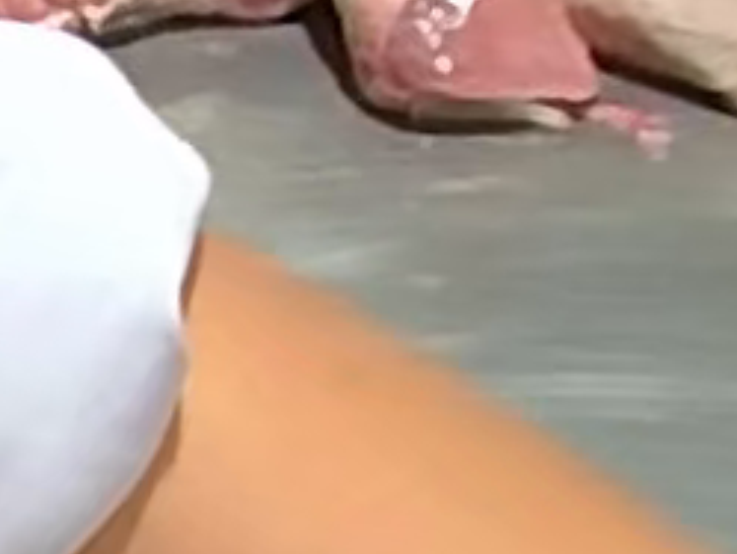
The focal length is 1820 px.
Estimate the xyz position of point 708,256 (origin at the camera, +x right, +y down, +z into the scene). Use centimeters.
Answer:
(15.6, -1.0, 87.5)

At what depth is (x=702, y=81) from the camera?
0.95 m

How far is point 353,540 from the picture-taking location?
237 mm

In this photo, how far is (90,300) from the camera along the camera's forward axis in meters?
0.22

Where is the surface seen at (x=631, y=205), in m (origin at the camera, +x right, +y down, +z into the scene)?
(0.126, -0.035, 0.909)

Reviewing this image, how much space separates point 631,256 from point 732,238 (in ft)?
0.18

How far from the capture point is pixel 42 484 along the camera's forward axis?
21.9 centimetres

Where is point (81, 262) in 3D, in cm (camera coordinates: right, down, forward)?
(-3.5, -0.2, 22.2)

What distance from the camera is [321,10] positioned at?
102.0cm

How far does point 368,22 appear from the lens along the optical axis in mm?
929

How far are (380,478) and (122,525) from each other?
1.39 inches

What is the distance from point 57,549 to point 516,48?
75.2 centimetres

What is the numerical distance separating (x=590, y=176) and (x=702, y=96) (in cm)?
8.2

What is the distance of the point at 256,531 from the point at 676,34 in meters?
0.76

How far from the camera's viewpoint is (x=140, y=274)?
0.22 meters

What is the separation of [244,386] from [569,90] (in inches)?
28.57

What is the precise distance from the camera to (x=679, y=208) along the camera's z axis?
913 millimetres

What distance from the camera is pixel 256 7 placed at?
1.02 meters
